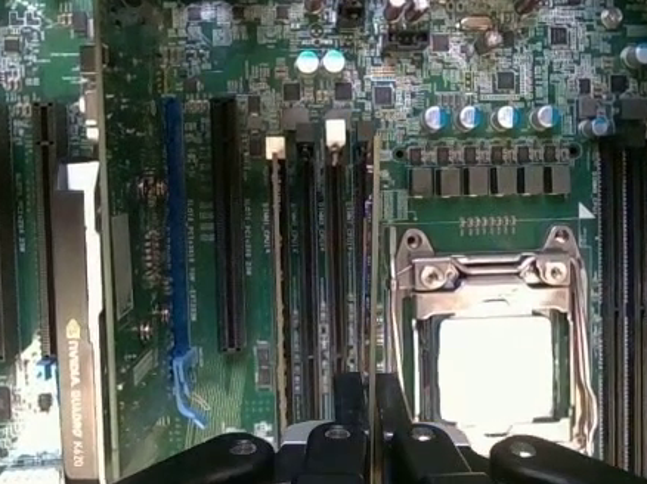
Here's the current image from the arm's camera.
Q: Kindly provide the distance between the expansion card near [74, 325] and point [120, 382]. In cm, please.
A: 1.8 cm.
Q: What's the 3D distance point [263, 8] to point [417, 136]? In cm, please.
A: 7.3 cm.
Q: What's the range from the camera to point [417, 136]? In cm, please.
A: 21.3 cm.
Q: The processor socket near [495, 354] vs the expansion card near [74, 325]: is the first one nearer the camera? Return a boolean.
A: False
